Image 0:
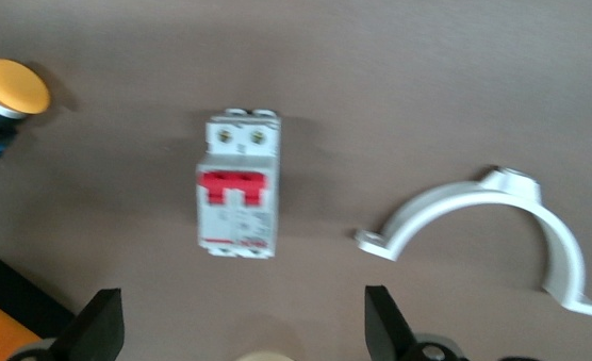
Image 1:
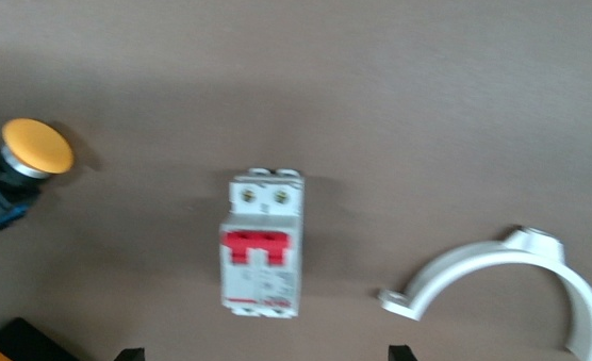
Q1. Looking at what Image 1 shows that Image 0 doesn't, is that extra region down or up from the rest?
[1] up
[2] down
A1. 1

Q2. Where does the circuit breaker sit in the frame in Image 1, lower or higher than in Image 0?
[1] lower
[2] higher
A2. 1

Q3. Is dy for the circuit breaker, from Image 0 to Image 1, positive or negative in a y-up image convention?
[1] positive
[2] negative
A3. 2

